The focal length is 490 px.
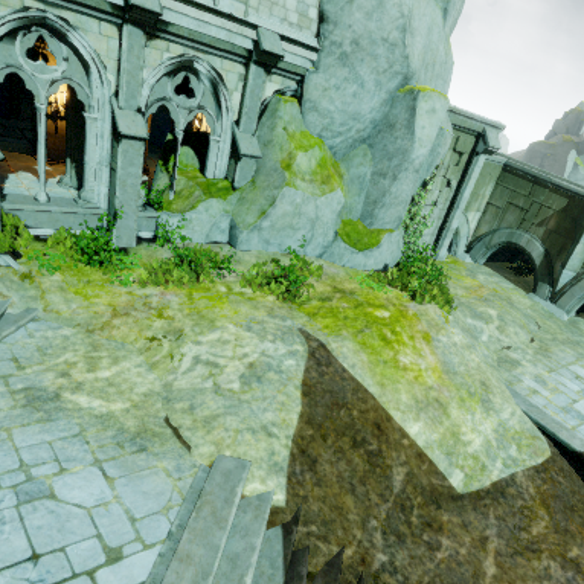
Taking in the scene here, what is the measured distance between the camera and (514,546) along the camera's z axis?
29.8 feet

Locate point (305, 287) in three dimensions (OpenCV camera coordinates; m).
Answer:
(0.43, -0.05, 13.48)

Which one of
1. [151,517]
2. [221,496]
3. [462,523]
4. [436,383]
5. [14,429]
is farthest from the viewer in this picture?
[436,383]

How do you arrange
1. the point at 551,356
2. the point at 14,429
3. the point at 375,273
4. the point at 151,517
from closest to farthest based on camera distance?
the point at 151,517 < the point at 14,429 < the point at 375,273 < the point at 551,356

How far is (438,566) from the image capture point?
26.9 feet

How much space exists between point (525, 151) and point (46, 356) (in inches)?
2994

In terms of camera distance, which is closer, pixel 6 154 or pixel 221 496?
pixel 221 496

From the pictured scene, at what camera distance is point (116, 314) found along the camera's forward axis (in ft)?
37.4

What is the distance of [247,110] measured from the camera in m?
14.3

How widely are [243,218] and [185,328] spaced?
14.6 ft

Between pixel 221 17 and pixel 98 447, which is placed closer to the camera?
pixel 98 447

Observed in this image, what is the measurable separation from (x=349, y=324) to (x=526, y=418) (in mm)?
5470

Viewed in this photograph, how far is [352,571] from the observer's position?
754cm

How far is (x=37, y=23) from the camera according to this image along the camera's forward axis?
1142cm

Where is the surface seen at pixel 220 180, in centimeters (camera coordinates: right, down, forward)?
(-197, -309, 1504)

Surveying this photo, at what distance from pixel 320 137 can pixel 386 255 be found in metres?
4.15

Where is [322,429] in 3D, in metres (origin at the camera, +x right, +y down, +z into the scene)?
(0.63, 2.78, 9.51)

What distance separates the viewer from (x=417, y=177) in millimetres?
15372

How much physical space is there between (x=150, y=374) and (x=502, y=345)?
11.7 metres

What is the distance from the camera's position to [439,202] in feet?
68.4

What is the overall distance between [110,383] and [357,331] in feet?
18.8

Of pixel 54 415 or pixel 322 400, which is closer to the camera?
pixel 54 415

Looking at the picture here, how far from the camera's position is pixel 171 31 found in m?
12.4
